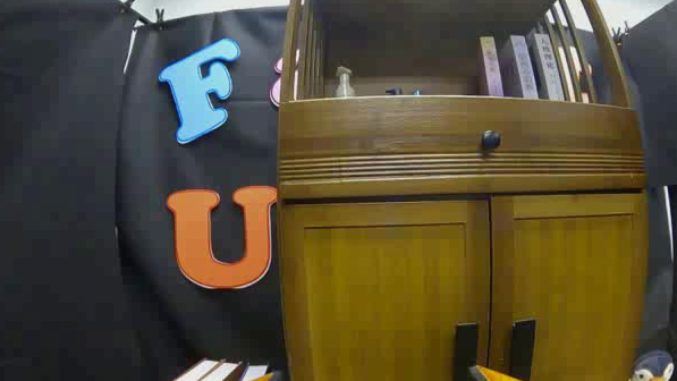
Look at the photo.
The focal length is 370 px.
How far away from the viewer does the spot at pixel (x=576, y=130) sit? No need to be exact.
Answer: around 17 inches
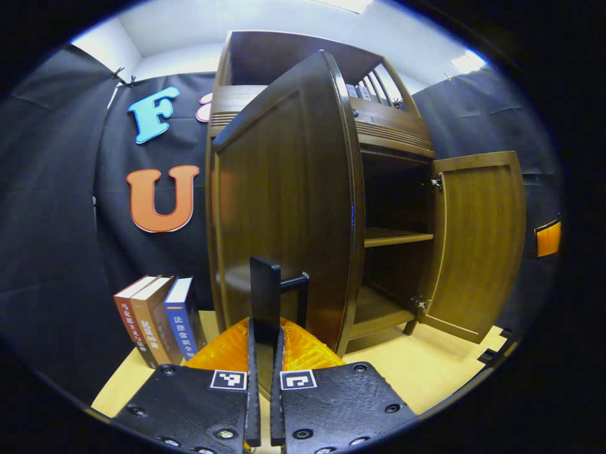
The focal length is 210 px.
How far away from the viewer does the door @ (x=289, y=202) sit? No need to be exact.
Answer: around 6 inches
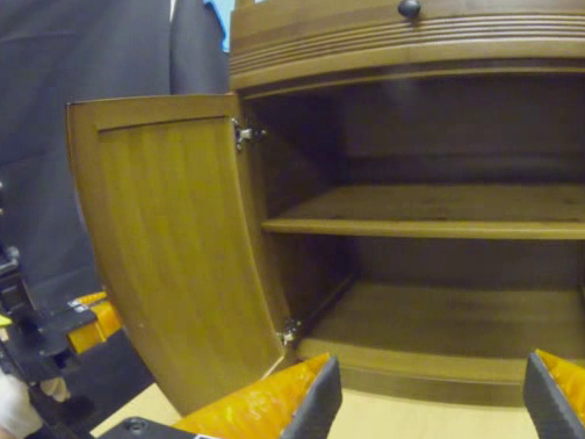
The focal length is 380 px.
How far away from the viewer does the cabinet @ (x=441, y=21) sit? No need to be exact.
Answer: around 13 inches
